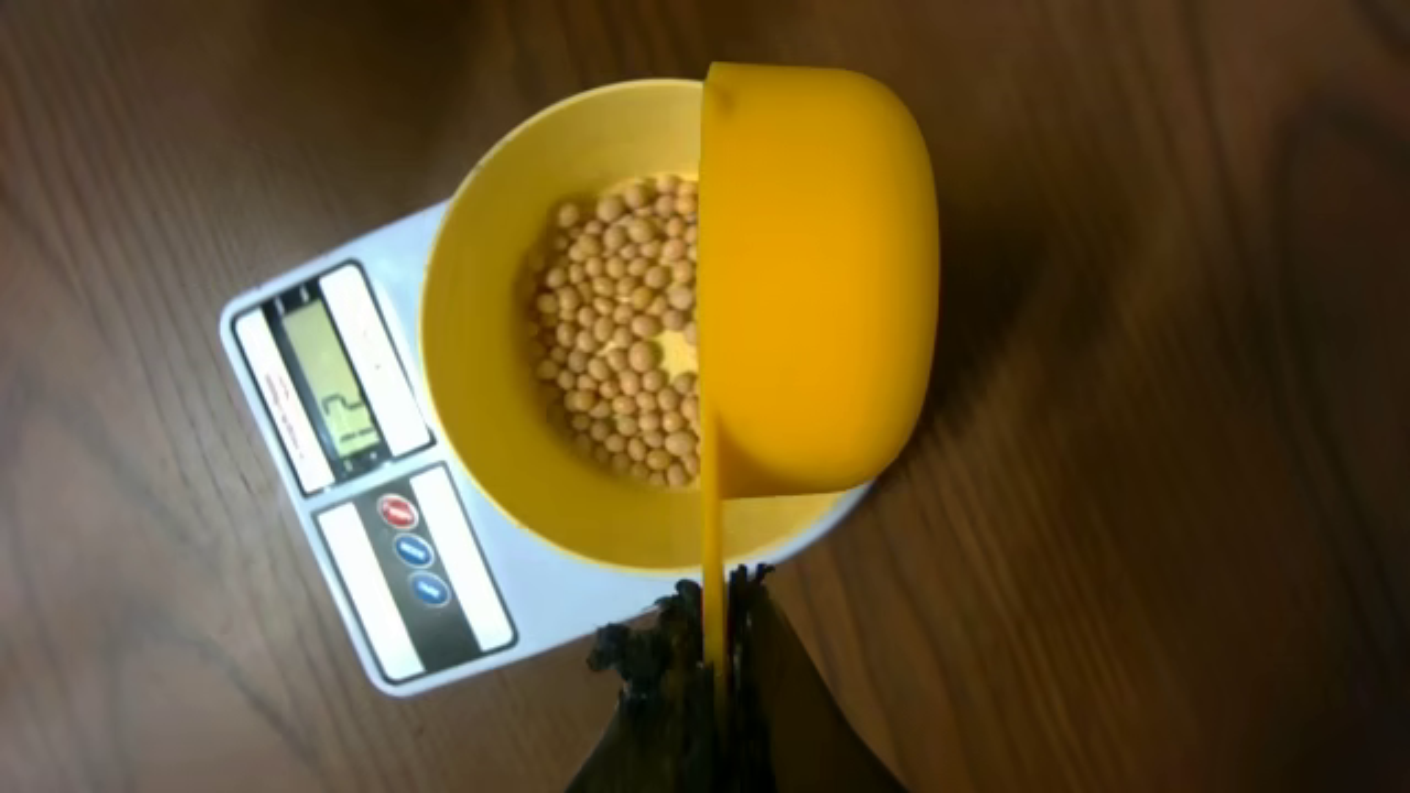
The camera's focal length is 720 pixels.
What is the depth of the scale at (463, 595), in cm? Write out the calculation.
Physical span ≈ 15.1 cm
Opposite edges: (350, 242), (533, 652)
Span in pixels = √((533 - 350)² + (652 - 242)²) = 449 px
Distance from the camera = focal length · physical span / span in pixels = 720 · 15.1 / 449 = 24.2 cm
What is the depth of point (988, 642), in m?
0.26
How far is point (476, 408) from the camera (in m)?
0.19
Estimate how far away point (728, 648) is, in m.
0.08
